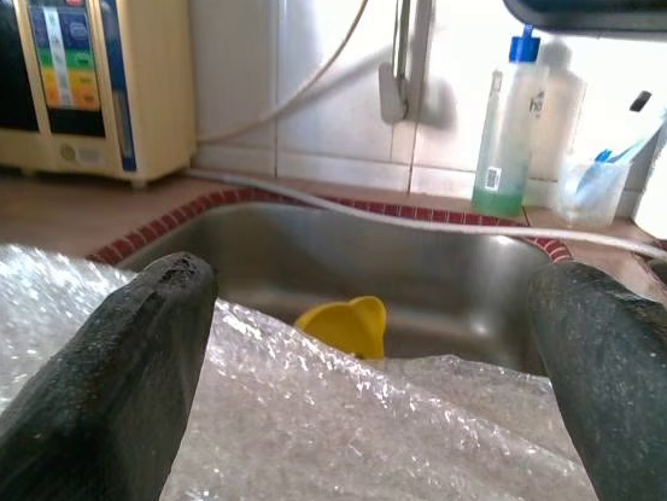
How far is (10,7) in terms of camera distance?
0.503m

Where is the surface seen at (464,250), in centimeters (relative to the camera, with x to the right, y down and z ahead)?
(15.3, 0.0, 55.9)

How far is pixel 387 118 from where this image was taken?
55.7 centimetres

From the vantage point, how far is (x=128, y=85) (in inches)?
20.10

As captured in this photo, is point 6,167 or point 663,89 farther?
point 6,167

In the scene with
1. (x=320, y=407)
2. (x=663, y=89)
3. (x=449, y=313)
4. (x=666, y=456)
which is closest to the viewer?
(x=666, y=456)

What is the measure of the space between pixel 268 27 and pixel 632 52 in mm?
434

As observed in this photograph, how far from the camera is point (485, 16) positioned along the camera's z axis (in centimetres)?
55.9

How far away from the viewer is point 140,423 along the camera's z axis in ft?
0.213

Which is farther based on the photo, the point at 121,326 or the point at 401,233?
the point at 401,233

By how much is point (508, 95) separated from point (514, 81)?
16 millimetres

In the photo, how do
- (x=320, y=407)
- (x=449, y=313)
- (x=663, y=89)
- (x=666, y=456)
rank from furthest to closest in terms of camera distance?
(x=449, y=313) → (x=663, y=89) → (x=320, y=407) → (x=666, y=456)

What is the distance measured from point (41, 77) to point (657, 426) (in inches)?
24.63

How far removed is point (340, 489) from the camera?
180mm

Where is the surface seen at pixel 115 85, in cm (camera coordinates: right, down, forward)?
(-23.5, -17.8, 51.2)

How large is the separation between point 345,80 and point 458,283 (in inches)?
11.65

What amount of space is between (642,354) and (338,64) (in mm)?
603

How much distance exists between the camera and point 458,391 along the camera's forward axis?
231 millimetres

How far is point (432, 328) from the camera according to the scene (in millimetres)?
594

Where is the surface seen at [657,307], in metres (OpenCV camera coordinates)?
(0.051, 0.009, 0.074)

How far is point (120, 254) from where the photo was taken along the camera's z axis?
1.426ft

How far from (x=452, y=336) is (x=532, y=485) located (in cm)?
40.6
